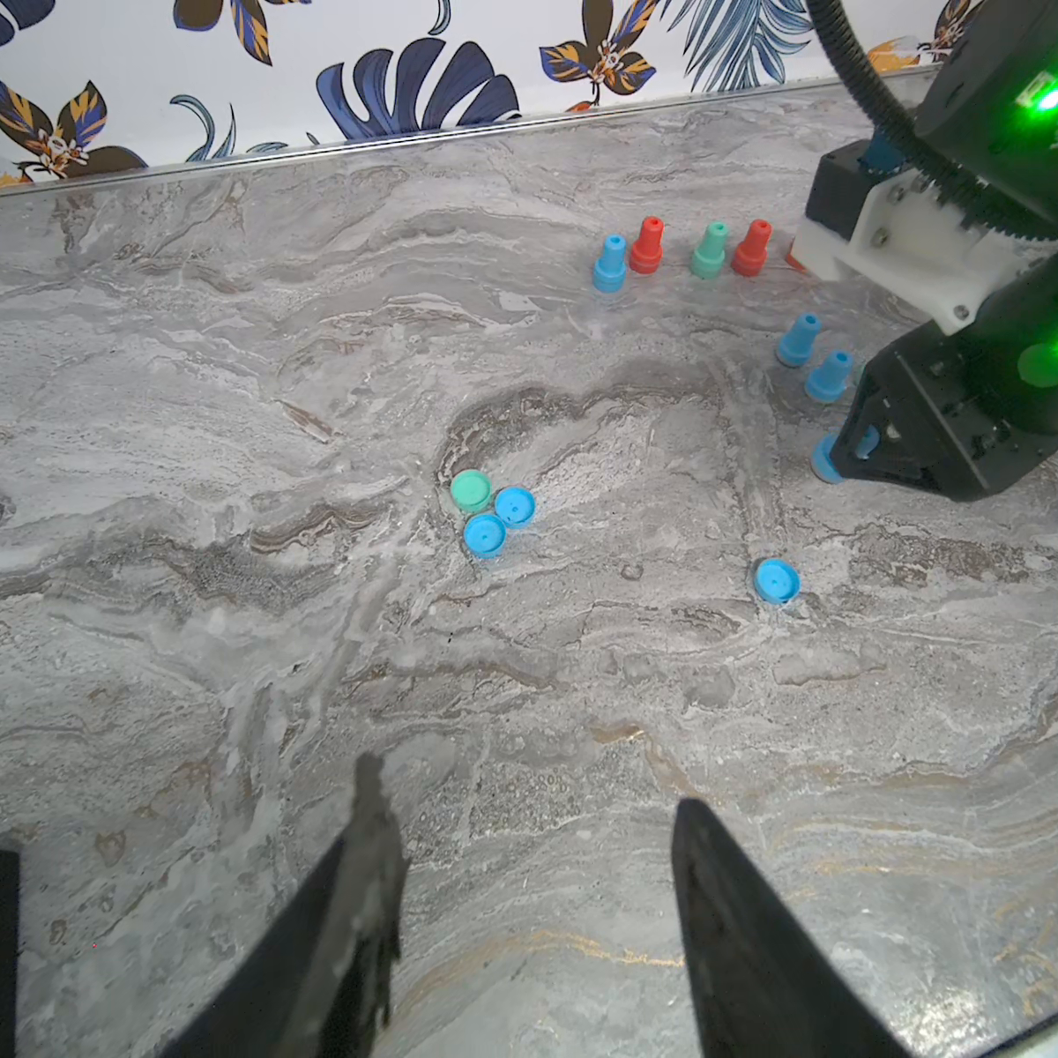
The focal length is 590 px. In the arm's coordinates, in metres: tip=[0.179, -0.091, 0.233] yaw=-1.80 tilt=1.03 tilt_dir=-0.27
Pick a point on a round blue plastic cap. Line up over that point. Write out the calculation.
Round blue plastic cap: pixel (487, 534)
Where the gripper would land: (505, 877)
Offset right in the picture ~ -0.016 m
Offset up in the picture ~ 0.173 m
Picture right, in the arm's axes = (cos(yaw), sin(yaw)) = (cos(-1.80), sin(-1.80)) = (-0.227, -0.974)
Picture up, in the arm's axes = (-sin(yaw), cos(yaw)) = (0.974, -0.227)
Move = offset right * picture right + offset up * picture up = -0.016 * (-0.227, -0.974) + 0.173 * (0.974, -0.227) = (0.172, -0.024) m
Goal = tip + move = (0.179, -0.091) + (0.172, -0.024) = (0.351, -0.115) m
Distance to move = sqrt(0.172**2 + (-0.024)**2) = 0.174 m
Lined up before the move (within 0.02 m)? 0.174 >= 0.02, so no
